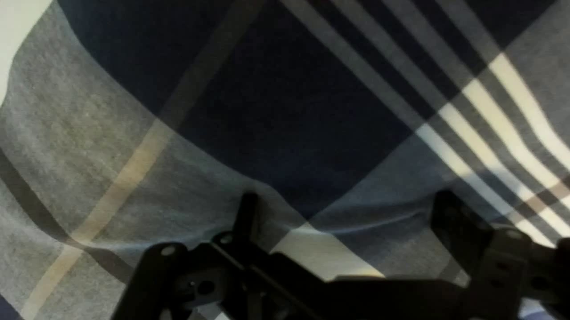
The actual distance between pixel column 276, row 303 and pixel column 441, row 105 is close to 10 centimeters.
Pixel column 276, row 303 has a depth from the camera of 9 centimeters.
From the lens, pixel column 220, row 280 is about 11 centimeters away.
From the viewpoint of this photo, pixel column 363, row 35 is 12 centimeters away.
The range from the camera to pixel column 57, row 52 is 12 centimeters.
